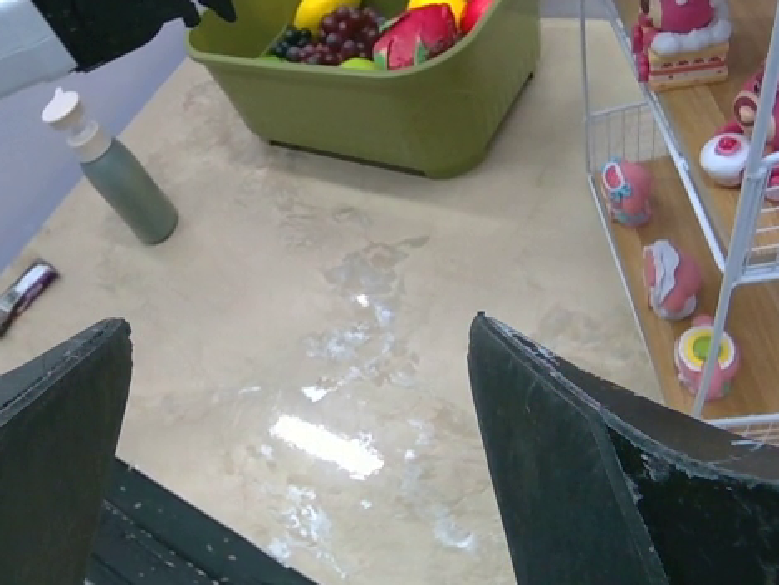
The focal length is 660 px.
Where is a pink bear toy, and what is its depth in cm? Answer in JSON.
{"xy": [671, 271], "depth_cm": 48.1}
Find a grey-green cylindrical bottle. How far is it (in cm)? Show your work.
Location: (113, 168)
Endpoints: (52, 99), (169, 235)
Span in pixels = sqrt((169 - 52)**2 + (235 - 99)**2) = 179 px
Real span ~ 21.1 cm
Distance = focal length * real span / span in pixels = 660 * 21.1 / 179 = 77.8 cm
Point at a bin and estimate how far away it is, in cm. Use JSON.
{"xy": [427, 118], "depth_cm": 63.8}
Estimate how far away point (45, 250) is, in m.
0.920
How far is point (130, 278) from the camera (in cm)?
81.3
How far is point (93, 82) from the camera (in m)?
1.005
